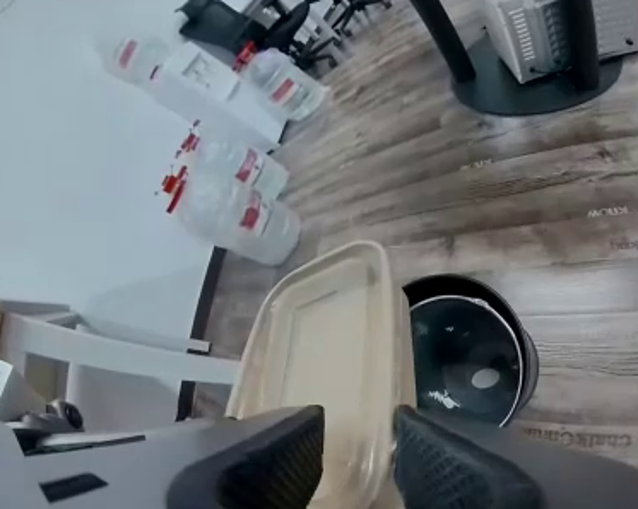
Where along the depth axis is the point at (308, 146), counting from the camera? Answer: The point at (308, 146) lies at roughly 1.483 meters from the camera.
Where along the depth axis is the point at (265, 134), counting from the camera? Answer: The point at (265, 134) lies at roughly 1.789 meters from the camera.
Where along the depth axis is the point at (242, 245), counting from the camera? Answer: The point at (242, 245) lies at roughly 1.060 meters from the camera.
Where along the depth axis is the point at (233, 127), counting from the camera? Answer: The point at (233, 127) lies at roughly 1.706 meters from the camera.
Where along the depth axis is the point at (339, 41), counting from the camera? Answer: The point at (339, 41) lies at roughly 2.057 meters from the camera.
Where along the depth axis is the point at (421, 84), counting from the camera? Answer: The point at (421, 84) lies at roughly 0.978 meters from the camera.
